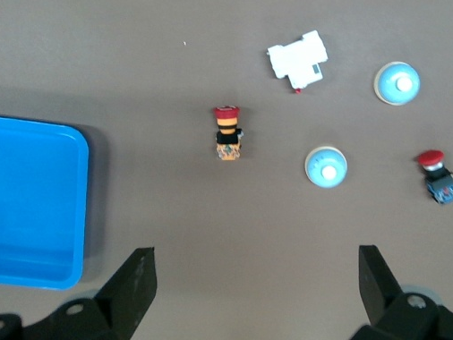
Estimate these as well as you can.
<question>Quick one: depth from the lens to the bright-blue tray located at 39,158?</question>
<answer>53.8 cm</answer>
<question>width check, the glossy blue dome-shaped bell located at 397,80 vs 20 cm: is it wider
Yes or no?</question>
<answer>no</answer>
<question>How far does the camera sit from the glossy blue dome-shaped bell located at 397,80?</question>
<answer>48.9 cm</answer>
